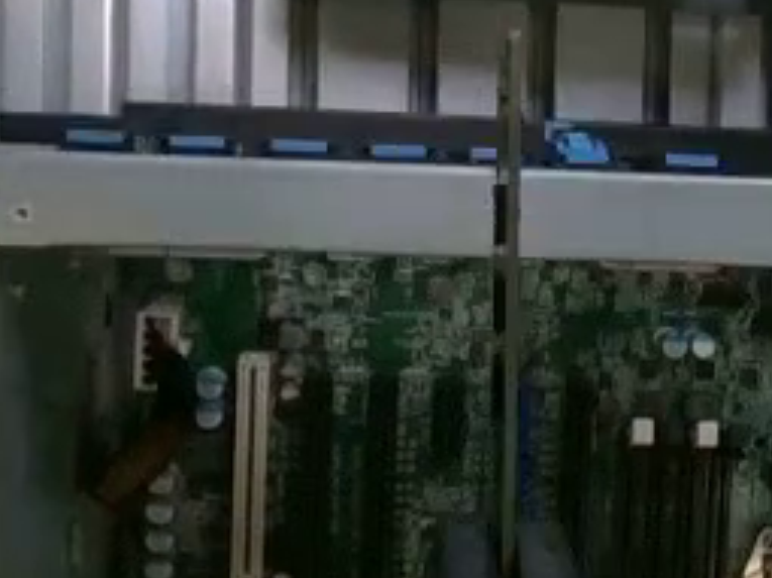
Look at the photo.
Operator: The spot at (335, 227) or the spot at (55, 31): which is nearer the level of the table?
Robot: spot at (55, 31)
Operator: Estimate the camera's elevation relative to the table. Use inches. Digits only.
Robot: 15.4
